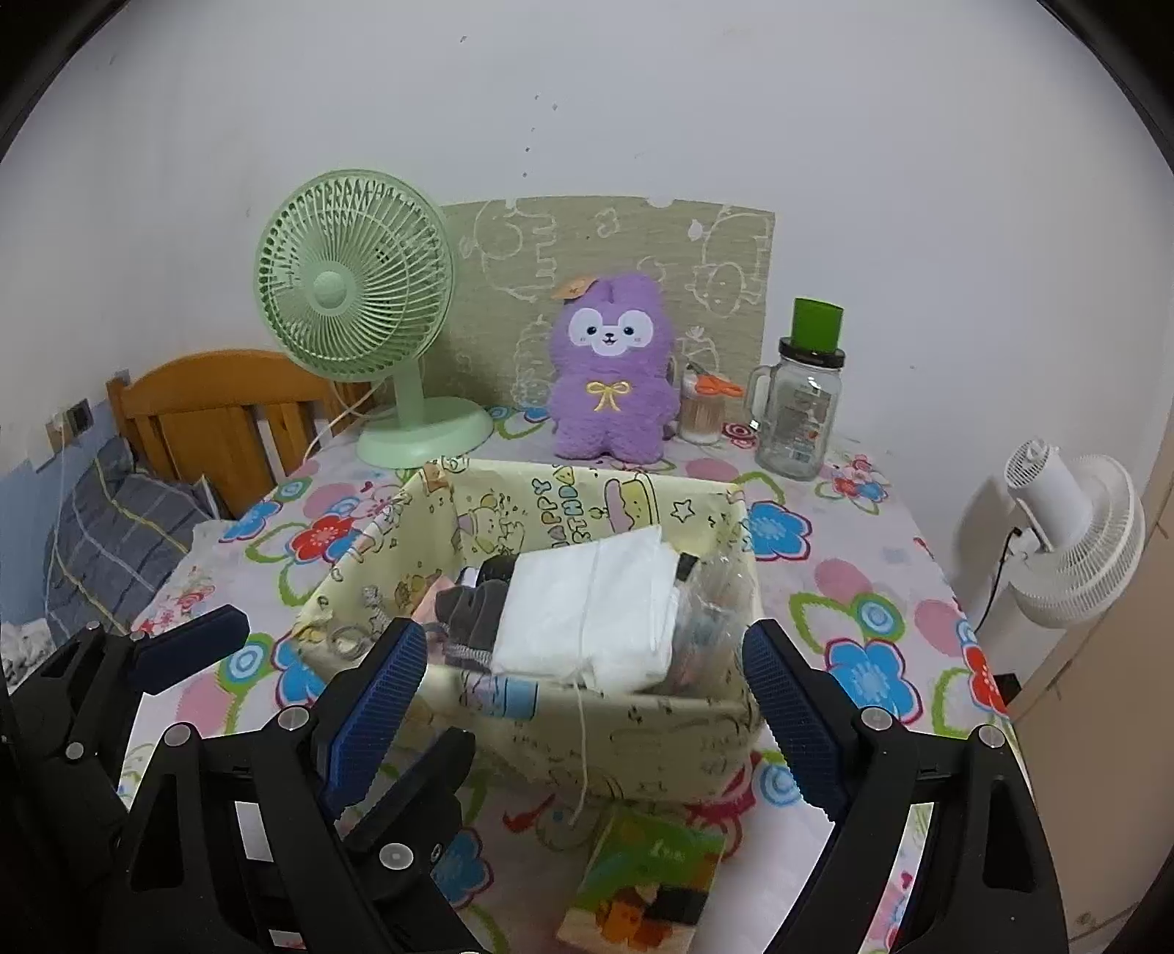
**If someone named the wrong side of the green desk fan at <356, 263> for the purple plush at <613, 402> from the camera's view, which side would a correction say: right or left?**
right

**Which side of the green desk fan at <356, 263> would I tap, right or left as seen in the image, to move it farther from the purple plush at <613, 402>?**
right

